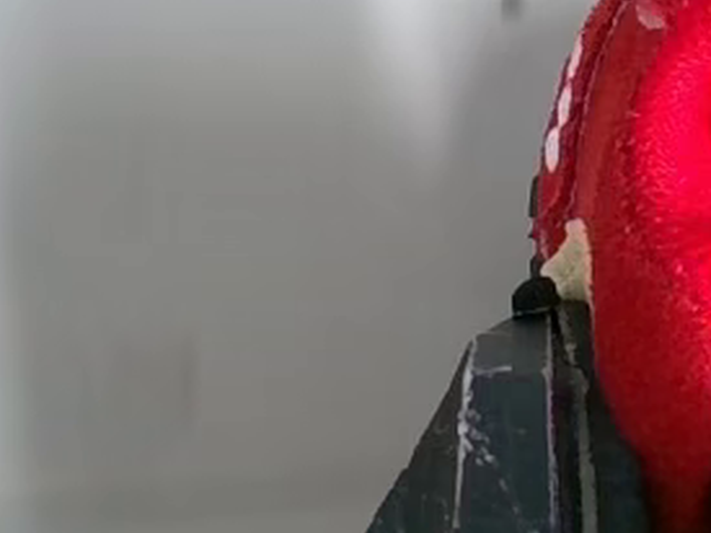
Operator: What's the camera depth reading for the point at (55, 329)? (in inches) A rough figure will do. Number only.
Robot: 5
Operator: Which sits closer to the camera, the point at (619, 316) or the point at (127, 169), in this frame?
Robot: point at (619, 316)
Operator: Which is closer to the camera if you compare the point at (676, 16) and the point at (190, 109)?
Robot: point at (676, 16)
